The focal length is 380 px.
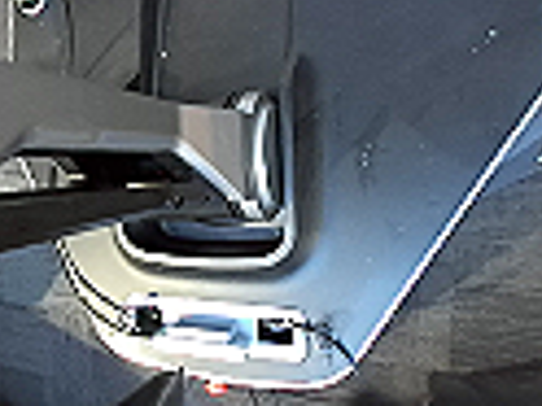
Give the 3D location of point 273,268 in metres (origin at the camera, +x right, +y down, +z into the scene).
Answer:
(0.002, 0.070, 0.411)

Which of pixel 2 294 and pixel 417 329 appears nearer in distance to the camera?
pixel 417 329

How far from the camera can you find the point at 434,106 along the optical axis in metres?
0.370

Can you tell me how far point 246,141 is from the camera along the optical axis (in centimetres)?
32.1

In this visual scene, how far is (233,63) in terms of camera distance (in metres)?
0.457

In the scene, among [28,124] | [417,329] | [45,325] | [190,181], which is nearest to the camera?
[28,124]

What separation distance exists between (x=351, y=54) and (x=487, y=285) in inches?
19.06

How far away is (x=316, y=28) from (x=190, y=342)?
1.184 ft

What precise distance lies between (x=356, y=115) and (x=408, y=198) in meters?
0.096

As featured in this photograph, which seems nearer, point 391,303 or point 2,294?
point 391,303

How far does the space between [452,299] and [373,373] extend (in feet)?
0.664

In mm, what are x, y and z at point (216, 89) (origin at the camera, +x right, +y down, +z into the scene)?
(-67, -138, 460)

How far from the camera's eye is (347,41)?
39.3cm

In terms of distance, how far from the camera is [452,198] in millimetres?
365

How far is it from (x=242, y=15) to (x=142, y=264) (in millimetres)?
326

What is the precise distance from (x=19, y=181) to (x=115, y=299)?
25.48 inches

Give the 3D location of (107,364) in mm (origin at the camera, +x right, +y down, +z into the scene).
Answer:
(-417, 412, 940)

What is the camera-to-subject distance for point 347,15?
1.289 ft

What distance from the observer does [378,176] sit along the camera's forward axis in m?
0.383

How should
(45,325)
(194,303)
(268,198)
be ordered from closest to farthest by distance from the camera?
(268,198), (194,303), (45,325)

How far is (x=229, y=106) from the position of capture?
341mm

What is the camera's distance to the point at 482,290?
2.180 ft

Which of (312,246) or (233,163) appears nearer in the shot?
(233,163)
